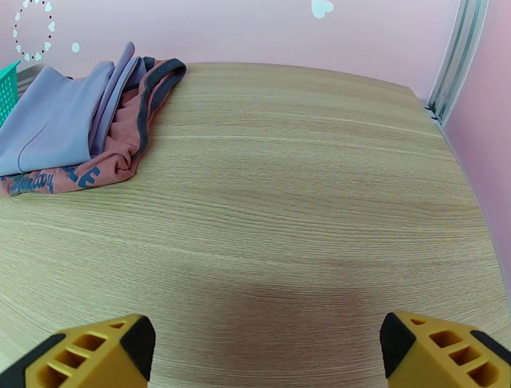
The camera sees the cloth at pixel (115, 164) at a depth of 8.1 inches.
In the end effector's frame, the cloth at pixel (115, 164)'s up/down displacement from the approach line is 0.7 inches up.
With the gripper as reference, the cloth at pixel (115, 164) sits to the left.
